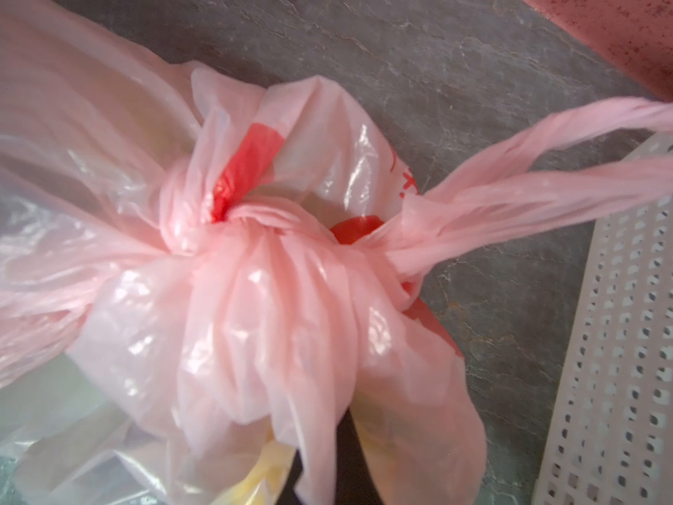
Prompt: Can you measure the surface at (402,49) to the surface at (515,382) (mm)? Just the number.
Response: 267

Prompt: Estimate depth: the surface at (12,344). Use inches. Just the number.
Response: 2.9

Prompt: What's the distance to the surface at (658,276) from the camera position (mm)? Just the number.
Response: 174

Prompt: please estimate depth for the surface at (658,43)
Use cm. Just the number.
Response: 28.6

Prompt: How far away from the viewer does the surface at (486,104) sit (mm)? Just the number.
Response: 253

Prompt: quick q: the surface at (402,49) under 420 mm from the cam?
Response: yes

